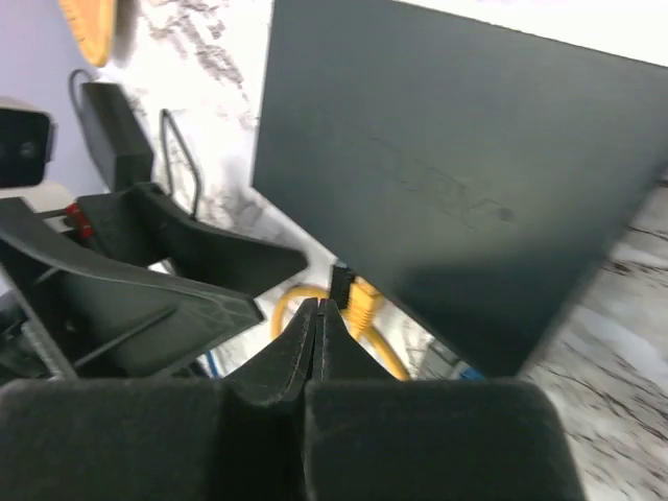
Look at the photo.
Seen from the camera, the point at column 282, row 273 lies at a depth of 0.247 m.
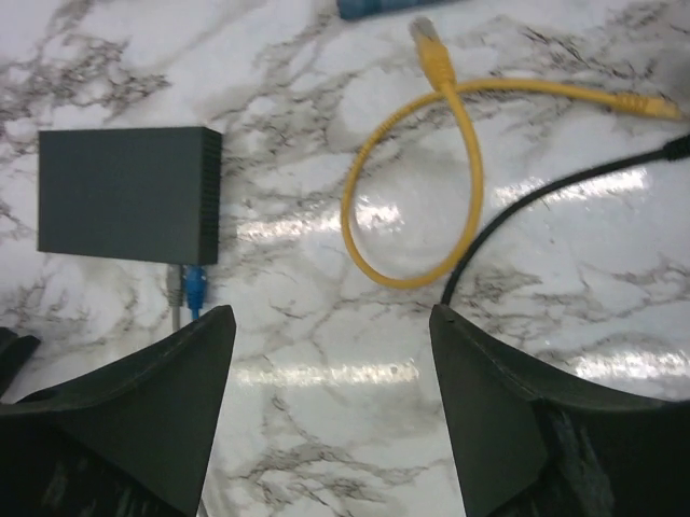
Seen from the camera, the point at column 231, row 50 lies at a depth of 0.314 m.
